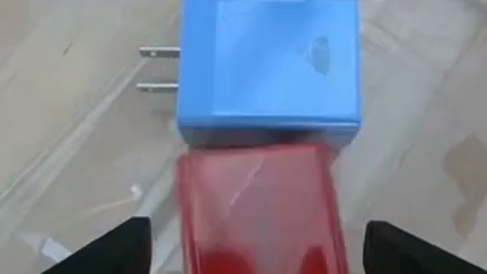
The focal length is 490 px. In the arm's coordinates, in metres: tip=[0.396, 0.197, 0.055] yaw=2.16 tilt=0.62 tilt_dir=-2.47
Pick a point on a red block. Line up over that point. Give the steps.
Red block: at (268, 249)
Going straight down, the gripper lands at: (252, 250)
Offset right in the picture: about 0.004 m
Offset up in the picture: about -0.001 m
Picture right, in the arm's axes = (cos(yaw), sin(yaw)) = (cos(2.16), sin(2.16)) = (-0.556, 0.831)
Picture up, in the arm's axes = (-sin(yaw), cos(yaw)) = (-0.831, -0.556)
Move = offset right * picture right + offset up * picture up = 0.004 * (-0.556, 0.831) + (-0.001) * (-0.831, -0.556) = (-0.001, 0.004) m
New position = tip + move = (0.396, 0.197) + (-0.001, 0.004) = (0.395, 0.201) m
Distance to move = sqrt((-0.001)^2 + 0.004^2) = 0.004 m
Lined up before the move (within 0.02 m)? 0.004 < 0.02, so yes
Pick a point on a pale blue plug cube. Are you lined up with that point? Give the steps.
Pale blue plug cube: at (269, 58)
Going straight down, the gripper lands at: (252, 250)
Offset right in the picture: about 0.006 m
Offset up in the picture: about 0.058 m
Picture right, in the arm's axes = (cos(yaw), sin(yaw)) = (cos(2.16), sin(2.16)) = (-0.556, 0.831)
Picture up, in the arm's axes = (-sin(yaw), cos(yaw)) = (-0.831, -0.556)
Move = offset right * picture right + offset up * picture up = 0.006 * (-0.556, 0.831) + 0.058 * (-0.831, -0.556) = (-0.052, -0.027) m
New position = tip + move = (0.396, 0.197) + (-0.052, -0.027) = (0.344, 0.170) m
Distance to move = sqrt((-0.052)^2 + (-0.027)^2) = 0.059 m
Lined up (within 0.02 m)? 0.059 >= 0.02, so no
